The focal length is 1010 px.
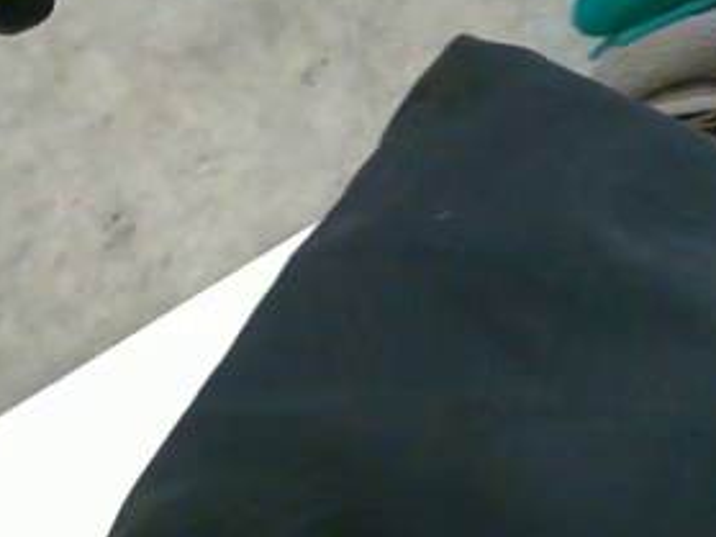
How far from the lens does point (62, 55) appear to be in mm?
679

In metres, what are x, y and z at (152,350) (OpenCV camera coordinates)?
(-0.135, 0.054, 0.666)

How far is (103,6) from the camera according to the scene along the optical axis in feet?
2.283

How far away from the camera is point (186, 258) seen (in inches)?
29.17

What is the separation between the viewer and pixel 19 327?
0.665 m

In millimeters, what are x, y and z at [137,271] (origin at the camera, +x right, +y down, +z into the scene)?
(-156, 2, 716)

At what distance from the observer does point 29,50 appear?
26.09 inches

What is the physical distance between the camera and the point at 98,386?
2.110 feet

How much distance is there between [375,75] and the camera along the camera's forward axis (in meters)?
0.849

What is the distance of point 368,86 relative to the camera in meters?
0.844

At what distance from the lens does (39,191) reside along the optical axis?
67.1 cm

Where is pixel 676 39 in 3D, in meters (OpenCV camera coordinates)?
(0.182, -0.131, 0.570)
